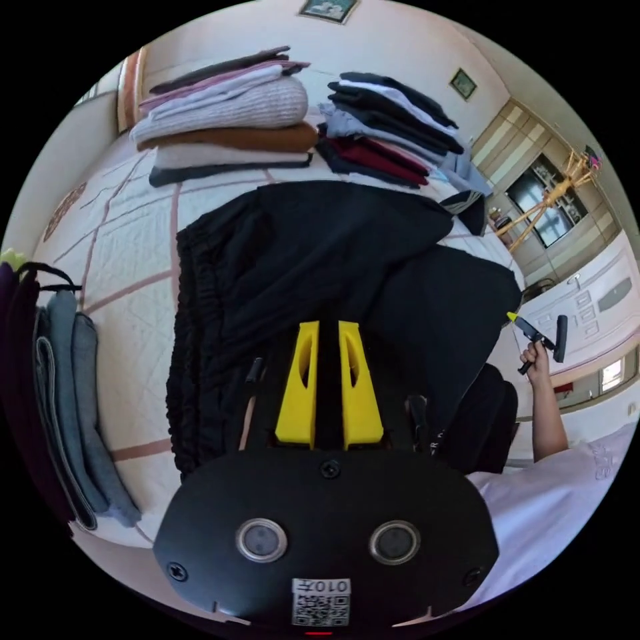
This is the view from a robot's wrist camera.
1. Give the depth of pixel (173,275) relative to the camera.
I'd estimate 9.1 in.
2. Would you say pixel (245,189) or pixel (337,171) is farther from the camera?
pixel (337,171)
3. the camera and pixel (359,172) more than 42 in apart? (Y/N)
N
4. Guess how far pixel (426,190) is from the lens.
It's roughly 26.6 in from the lens.
